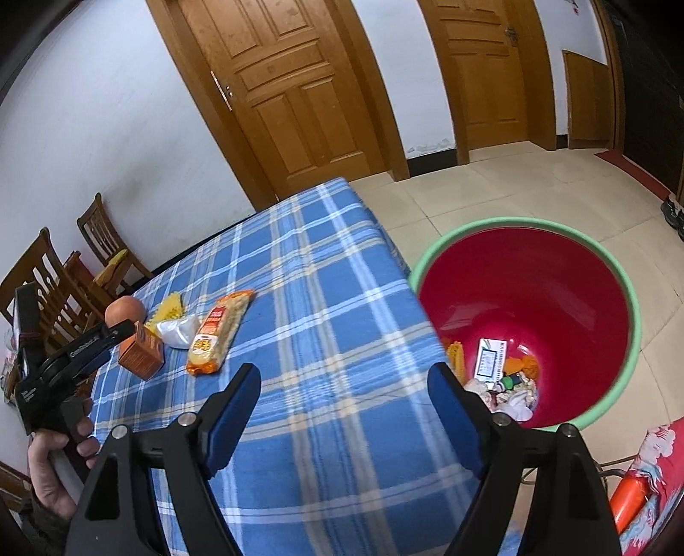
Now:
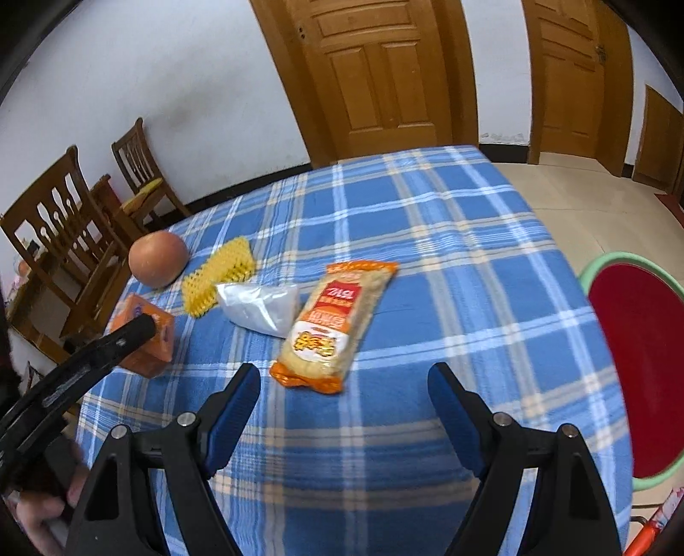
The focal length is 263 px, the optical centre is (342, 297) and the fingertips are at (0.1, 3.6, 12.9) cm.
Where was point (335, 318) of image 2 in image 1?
[212, 328]
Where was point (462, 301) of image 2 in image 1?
[291, 303]
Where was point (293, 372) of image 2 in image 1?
[193, 364]
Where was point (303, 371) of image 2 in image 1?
[196, 361]
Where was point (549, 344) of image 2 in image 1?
[352, 317]
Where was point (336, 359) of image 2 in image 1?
[211, 351]
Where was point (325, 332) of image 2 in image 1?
[206, 337]
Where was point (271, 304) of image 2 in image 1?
[181, 327]
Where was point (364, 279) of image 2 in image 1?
[229, 303]
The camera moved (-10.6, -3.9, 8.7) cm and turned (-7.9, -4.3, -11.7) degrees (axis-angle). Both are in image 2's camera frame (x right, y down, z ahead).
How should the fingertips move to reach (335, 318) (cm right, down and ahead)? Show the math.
In image 1: (212, 328)
Lens distortion: too large to triangulate
Depth by eye ≈ 15.4 cm
Right of the camera = (x − centre x) × depth / focal length = (335 − 342) × 15.4 / 263 = -0.4 cm
Down from the camera = (y − centre y) × depth / focal length = (318 − 297) × 15.4 / 263 = 1.2 cm
Offset = (right, down, depth) − fingertips = (-0.4, 1.2, 15.4) − (0.1, 3.6, 12.9) = (-0.5, -2.4, 2.5) cm
Is that point where the fingertips would close? no
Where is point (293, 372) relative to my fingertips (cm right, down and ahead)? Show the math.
In image 1: (193, 364)
Lens distortion: too large to triangulate
Depth by eye ≈ 14.7 cm
Right of the camera ≈ -2.9 cm
Down from the camera ≈ 4.4 cm
Offset = (right, down, depth) − fingertips = (-2.9, 4.4, 14.7) − (0.1, 3.6, 12.9) = (-3.0, 0.8, 1.8) cm
Is that point where the fingertips would close? no
